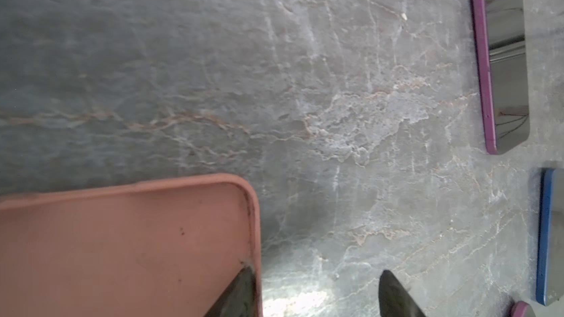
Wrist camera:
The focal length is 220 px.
| the pink case at column 124, row 249 from gripper fingertips | 2.8 inches |
